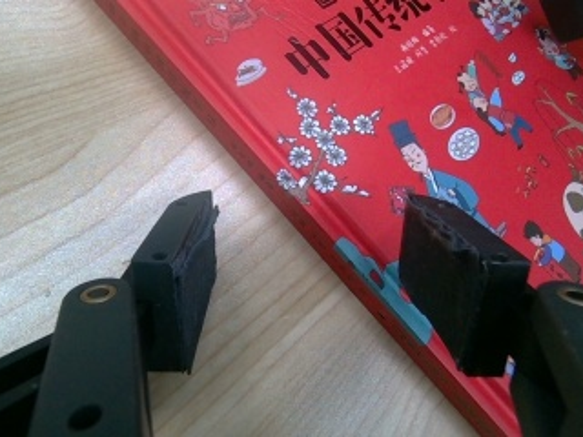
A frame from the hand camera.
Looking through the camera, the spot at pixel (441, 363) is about 10 cm away.
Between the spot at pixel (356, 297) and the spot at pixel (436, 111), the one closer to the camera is the spot at pixel (356, 297).
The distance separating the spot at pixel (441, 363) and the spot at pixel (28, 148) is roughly 12 cm.
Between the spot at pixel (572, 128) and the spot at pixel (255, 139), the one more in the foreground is the spot at pixel (255, 139).
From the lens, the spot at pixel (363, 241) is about 11 cm away.
